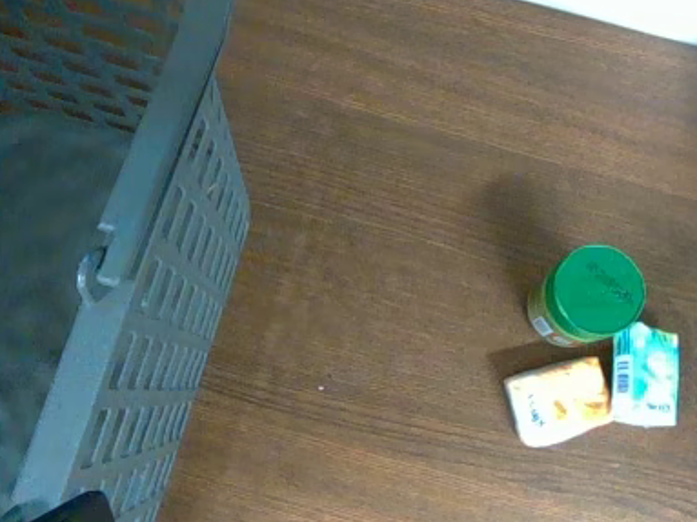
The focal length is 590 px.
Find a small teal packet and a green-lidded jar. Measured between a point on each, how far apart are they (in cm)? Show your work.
Small teal packet: at (643, 402), depth ≈ 45.4 cm
Green-lidded jar: at (586, 301), depth ≈ 42.0 cm
Gap across the image ≈ 9.4 cm
Depth gap = 45.4 - 42.0 = 3.4 cm
Straight-line distance = √(gap across the image² + depth gap²) = √(9.4² + 3.4²) = 10.0 cm
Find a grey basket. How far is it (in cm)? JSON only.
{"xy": [40, 204], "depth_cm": 48.4}
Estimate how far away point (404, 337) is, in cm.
49.4
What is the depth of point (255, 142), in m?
0.516
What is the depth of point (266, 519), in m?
0.464
